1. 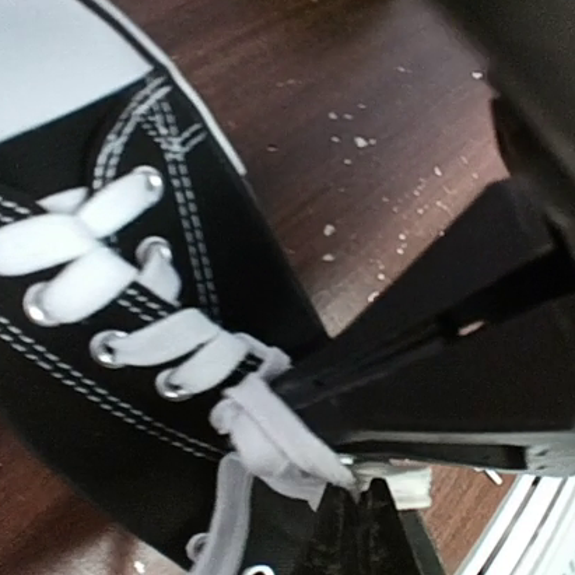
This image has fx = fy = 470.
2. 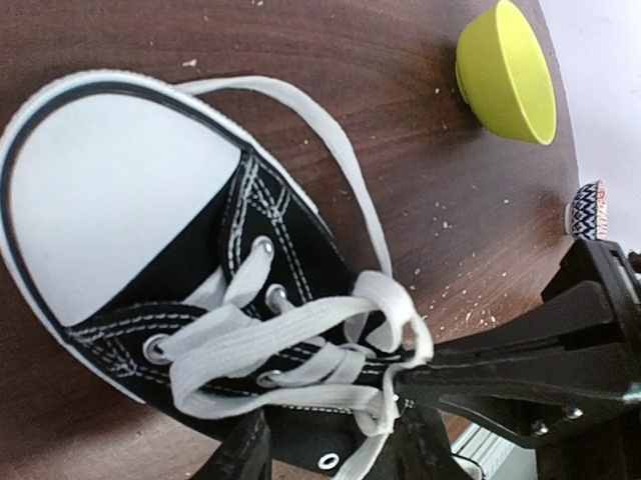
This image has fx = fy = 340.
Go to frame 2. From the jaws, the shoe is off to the left as seen in the photo.
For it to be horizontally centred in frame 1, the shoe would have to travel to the right.
